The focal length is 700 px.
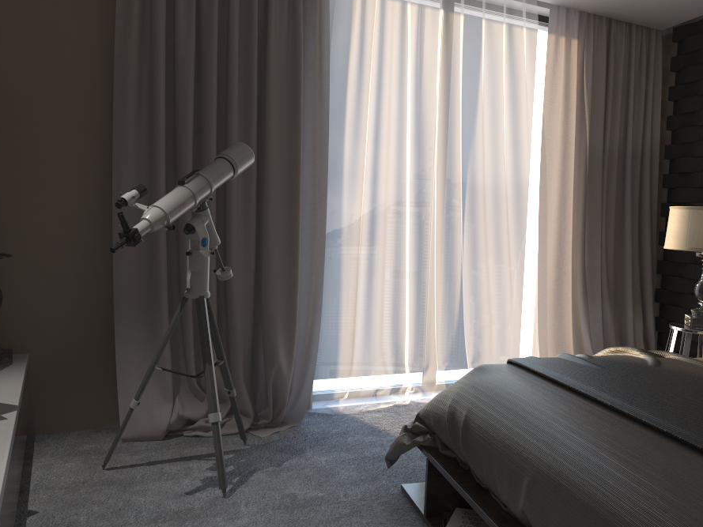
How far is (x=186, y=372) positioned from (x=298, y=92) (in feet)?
5.01

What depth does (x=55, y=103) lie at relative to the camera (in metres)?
3.42

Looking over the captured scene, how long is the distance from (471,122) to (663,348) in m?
2.05

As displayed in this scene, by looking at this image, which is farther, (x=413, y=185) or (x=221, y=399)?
(x=413, y=185)

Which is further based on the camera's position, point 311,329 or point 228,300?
point 311,329

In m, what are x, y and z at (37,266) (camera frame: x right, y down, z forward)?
(-1.44, 0.01, 3.45)

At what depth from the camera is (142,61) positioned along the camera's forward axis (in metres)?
3.47

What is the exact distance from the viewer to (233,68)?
11.6 feet

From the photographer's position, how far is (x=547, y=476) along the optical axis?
175 centimetres

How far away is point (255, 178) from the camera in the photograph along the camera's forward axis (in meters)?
3.61

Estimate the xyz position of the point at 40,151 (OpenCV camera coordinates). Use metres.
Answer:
(-1.41, -0.52, 3.42)

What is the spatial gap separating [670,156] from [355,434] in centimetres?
284

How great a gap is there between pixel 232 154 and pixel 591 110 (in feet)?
8.40

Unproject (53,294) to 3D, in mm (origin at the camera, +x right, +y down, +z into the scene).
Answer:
(-1385, 144, 3486)

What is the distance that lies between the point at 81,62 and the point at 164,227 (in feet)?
3.87

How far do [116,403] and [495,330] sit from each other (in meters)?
2.21

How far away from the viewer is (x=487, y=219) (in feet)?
14.0

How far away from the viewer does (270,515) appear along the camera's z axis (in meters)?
2.61

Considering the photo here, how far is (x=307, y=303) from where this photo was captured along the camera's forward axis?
375 cm

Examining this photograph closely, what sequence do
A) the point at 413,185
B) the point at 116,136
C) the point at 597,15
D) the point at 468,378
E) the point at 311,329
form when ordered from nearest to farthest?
the point at 468,378 < the point at 116,136 < the point at 311,329 < the point at 413,185 < the point at 597,15

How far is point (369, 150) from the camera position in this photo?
3.99 metres

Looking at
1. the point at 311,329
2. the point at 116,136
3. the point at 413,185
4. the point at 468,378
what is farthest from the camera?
the point at 413,185

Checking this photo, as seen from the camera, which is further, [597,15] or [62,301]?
[597,15]
